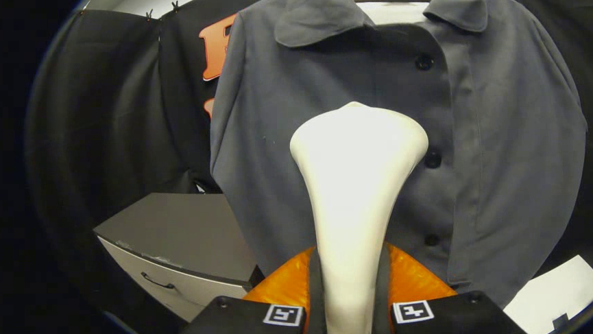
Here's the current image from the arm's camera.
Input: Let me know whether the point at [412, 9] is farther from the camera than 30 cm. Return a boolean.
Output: False
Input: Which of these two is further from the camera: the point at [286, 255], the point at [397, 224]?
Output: The point at [286, 255].
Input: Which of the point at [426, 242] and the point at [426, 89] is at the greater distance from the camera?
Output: The point at [426, 242].
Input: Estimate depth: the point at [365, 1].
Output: 17.5 cm.
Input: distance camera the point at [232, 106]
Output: 22.2 cm.
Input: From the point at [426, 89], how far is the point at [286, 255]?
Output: 24.2 cm.
